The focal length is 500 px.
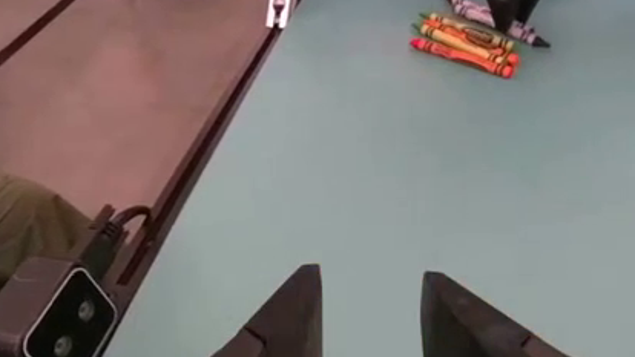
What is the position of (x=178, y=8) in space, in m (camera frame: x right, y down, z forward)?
(-0.657, -0.803, 2.434)

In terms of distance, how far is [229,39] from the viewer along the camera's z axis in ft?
7.235

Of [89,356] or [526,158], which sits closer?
[89,356]

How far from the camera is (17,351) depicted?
196 millimetres

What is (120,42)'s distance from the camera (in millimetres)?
2245

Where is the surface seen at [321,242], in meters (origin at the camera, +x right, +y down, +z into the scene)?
(0.002, 0.037, 0.283)

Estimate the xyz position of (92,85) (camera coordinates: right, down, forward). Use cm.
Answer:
(-88.9, -36.7, 201.8)

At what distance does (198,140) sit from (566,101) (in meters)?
0.266

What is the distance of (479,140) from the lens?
1.107 ft

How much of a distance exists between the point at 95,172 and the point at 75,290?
156.8 cm

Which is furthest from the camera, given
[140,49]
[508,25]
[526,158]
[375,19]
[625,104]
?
[140,49]

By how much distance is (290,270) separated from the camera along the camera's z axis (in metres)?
0.271

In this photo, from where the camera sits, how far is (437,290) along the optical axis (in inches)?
3.61

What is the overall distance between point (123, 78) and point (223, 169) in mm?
1894

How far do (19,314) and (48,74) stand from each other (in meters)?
2.189

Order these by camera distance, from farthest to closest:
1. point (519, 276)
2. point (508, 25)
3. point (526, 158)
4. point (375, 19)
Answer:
point (375, 19) > point (508, 25) > point (526, 158) > point (519, 276)

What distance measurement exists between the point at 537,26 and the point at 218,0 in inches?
88.76

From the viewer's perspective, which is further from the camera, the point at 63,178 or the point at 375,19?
the point at 63,178

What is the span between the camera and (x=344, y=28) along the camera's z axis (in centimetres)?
44.6

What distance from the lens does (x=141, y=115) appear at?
186.2cm

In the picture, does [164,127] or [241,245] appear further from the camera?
[164,127]

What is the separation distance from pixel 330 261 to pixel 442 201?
0.262 ft

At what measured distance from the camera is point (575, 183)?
30.6cm
